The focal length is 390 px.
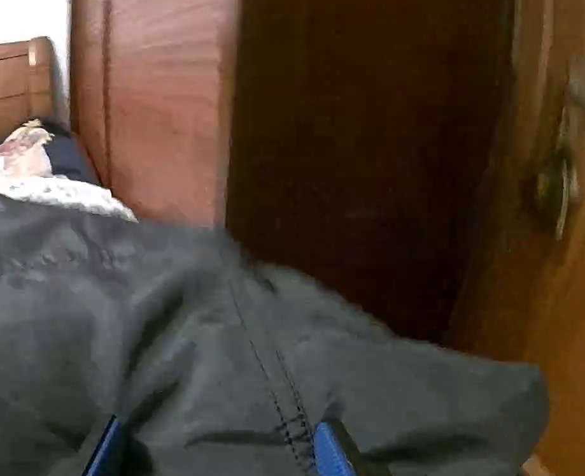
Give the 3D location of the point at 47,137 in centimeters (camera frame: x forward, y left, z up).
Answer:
(146.4, 98.5, 47.2)

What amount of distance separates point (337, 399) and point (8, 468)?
10.2cm

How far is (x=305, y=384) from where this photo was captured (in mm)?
121

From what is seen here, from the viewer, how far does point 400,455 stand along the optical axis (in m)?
0.11

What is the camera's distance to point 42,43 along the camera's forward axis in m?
1.67

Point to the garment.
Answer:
[70, 350]

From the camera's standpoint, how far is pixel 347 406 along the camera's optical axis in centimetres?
11.6

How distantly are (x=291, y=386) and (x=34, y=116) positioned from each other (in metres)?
2.18

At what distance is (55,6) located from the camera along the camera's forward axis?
162.3cm

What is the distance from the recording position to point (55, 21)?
166.1 centimetres

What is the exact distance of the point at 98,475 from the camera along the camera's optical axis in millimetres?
75

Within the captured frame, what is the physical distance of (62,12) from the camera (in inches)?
65.24

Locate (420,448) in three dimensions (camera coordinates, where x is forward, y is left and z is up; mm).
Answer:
(109, -41, -61)
